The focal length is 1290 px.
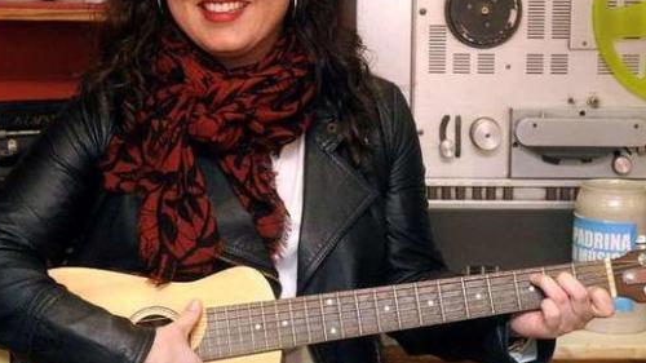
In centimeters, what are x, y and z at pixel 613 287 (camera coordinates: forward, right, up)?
(151, 34, -12)

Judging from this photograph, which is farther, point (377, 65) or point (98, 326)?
point (377, 65)

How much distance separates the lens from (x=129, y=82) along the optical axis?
1642 millimetres

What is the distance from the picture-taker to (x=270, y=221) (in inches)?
63.2

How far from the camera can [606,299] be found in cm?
151

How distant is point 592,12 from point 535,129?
8.0 inches

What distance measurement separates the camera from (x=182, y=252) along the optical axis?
1563mm

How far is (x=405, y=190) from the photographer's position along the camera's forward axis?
1.71 m

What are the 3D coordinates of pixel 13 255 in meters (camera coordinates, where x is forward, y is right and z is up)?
(1.53, -0.37, -0.09)

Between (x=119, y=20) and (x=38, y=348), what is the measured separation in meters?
0.46

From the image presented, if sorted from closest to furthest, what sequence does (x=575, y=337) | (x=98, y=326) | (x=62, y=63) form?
(x=98, y=326), (x=575, y=337), (x=62, y=63)

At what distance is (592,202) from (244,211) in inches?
22.7

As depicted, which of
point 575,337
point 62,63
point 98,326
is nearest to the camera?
point 98,326

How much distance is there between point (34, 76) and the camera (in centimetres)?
231

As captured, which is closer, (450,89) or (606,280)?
(606,280)

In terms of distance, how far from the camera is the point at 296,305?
155cm

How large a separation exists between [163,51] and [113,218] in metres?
0.23

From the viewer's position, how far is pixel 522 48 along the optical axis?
1992 mm

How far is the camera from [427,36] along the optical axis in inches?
78.2

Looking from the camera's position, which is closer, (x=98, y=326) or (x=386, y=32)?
(x=98, y=326)

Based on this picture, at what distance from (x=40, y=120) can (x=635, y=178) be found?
3.08 feet

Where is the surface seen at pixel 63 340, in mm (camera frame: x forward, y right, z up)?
(1483, -296, -182)

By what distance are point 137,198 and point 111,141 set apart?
0.26 ft
